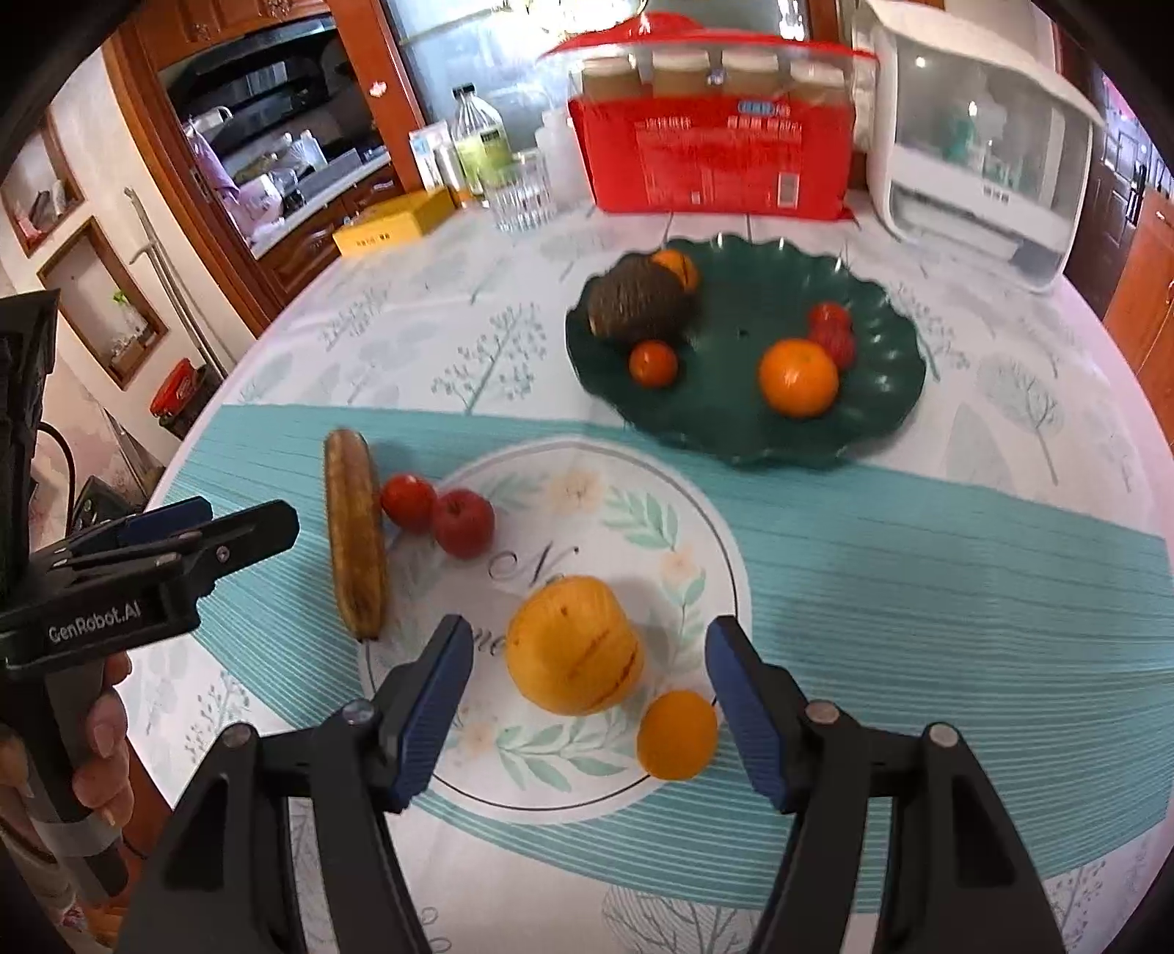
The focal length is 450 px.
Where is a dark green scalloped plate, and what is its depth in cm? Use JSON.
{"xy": [874, 411], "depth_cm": 21.0}
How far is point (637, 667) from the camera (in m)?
0.16
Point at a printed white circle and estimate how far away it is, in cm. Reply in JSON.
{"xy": [705, 543], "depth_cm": 21.3}
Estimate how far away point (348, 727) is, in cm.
6.8
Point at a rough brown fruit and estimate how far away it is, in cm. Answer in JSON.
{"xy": [639, 308], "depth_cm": 24.3}
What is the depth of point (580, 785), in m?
0.16
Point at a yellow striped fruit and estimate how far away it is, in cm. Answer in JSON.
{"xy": [574, 646], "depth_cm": 14.8}
